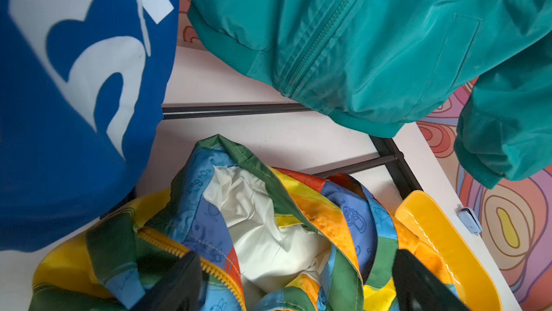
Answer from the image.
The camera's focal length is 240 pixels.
- whats the distance to the rainbow jacket at 294,238 from the gripper fingers
[mm] Roughly is fine. Say it as you would aloud.
- one hundred ninety millimetres
